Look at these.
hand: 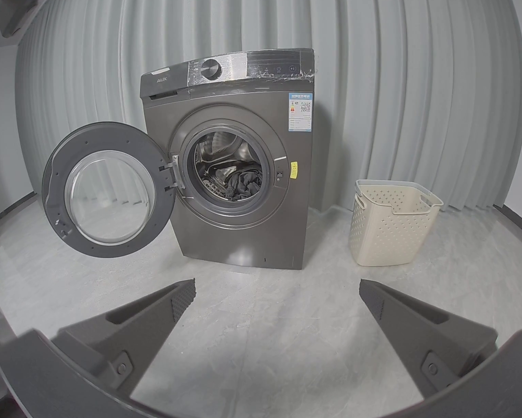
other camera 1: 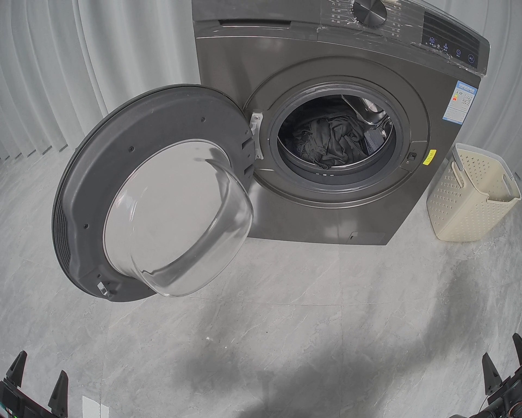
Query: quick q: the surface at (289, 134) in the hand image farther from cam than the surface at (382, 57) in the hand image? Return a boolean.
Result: false
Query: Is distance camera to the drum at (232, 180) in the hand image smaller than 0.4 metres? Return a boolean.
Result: false
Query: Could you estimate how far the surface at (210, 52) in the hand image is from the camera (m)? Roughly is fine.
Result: 0.80
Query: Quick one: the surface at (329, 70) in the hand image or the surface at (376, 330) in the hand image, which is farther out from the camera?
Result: surface at (329, 70) in the hand image
